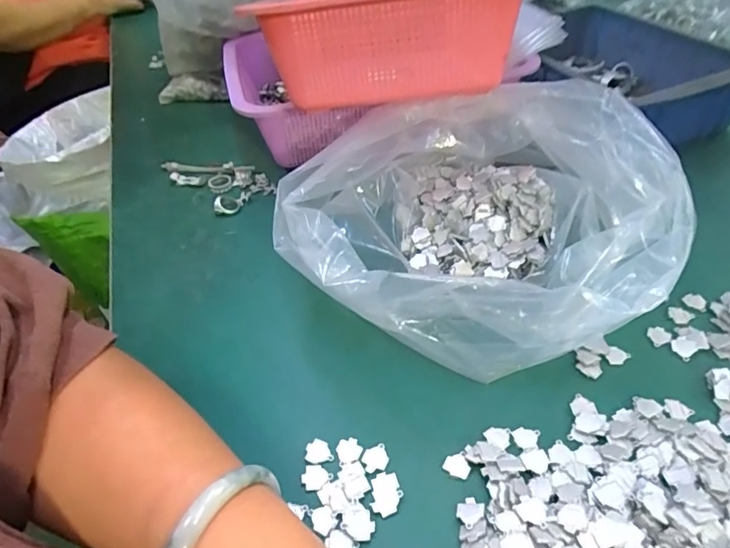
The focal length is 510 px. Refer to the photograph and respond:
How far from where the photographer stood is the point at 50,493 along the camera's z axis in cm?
23.0

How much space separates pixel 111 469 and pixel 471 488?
179 millimetres

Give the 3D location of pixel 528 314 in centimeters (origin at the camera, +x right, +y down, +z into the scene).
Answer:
(10.2, 2.5, 31.7)

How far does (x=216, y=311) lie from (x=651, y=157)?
0.328 m

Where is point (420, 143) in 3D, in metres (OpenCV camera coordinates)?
(0.047, -0.110, 0.432)

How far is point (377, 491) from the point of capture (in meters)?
0.276

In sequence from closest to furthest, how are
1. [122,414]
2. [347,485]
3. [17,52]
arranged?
[122,414] → [347,485] → [17,52]

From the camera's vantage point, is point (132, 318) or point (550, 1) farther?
point (550, 1)

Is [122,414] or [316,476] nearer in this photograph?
[122,414]

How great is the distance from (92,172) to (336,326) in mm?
573

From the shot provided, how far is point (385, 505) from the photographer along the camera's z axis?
0.270m

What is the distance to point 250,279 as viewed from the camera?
1.362ft

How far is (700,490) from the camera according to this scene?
0.254 meters

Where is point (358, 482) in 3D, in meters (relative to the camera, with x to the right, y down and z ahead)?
(-0.004, 0.114, 0.279)

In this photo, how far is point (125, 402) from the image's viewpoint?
24.7 centimetres

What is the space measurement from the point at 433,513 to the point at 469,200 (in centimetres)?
23.0

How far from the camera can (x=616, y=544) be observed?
0.766ft

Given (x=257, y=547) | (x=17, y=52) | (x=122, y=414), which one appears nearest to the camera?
(x=257, y=547)

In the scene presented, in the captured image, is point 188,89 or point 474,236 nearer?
point 474,236

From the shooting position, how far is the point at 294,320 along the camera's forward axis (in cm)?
38.0

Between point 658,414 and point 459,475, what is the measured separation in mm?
124

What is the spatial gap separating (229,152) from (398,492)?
0.389m

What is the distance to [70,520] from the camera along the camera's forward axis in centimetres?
23.1
